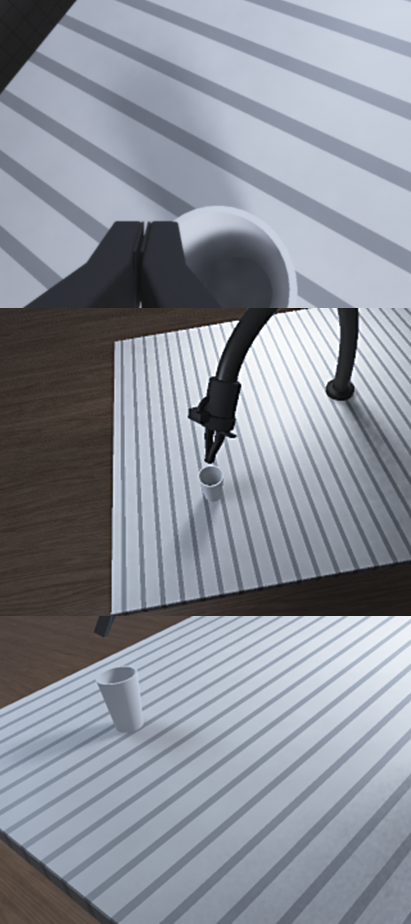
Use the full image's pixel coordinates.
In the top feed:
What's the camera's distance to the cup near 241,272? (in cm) 25.3 cm
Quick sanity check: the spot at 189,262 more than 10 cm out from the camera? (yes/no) yes
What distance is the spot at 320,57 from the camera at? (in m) 0.300 m
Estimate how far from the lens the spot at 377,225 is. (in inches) 9.9 in
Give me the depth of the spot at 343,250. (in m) 0.250 m
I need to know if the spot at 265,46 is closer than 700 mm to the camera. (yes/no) yes
